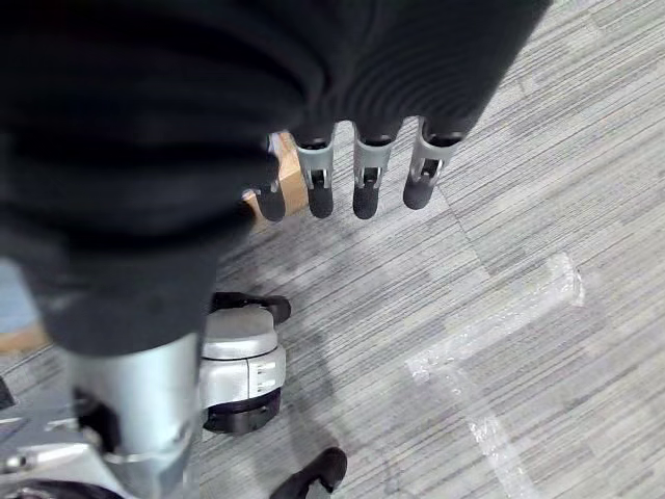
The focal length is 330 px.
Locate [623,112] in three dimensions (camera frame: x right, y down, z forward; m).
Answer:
(0.612, -0.306, 0.652)

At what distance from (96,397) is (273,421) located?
0.581 meters

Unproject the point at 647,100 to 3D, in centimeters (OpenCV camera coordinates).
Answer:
(66.4, -33.3, 65.1)

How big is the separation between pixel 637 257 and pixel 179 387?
34.40 inches

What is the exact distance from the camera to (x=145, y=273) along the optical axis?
61mm

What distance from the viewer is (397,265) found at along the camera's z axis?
2.151 feet

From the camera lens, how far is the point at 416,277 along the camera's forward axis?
2.155 feet

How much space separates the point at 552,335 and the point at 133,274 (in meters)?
0.791

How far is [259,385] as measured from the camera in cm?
32.1

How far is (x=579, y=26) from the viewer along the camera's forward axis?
0.644 meters

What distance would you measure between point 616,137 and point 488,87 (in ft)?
2.741

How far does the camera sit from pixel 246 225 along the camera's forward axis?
0.210ft

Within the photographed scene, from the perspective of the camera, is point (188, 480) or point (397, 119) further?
point (188, 480)

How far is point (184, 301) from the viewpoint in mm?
94

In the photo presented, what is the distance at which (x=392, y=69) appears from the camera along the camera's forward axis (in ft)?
0.202

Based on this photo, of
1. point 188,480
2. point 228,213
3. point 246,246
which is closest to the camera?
point 228,213

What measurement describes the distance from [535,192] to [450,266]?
8.75 inches

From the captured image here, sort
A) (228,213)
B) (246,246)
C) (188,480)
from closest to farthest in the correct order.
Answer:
(228,213), (188,480), (246,246)

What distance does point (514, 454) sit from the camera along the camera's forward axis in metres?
0.647

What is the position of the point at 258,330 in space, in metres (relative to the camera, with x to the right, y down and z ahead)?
(-0.061, 0.067, 0.343)

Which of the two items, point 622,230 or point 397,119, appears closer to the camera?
point 397,119

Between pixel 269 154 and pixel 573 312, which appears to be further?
pixel 573 312

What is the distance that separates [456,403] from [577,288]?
33.2cm
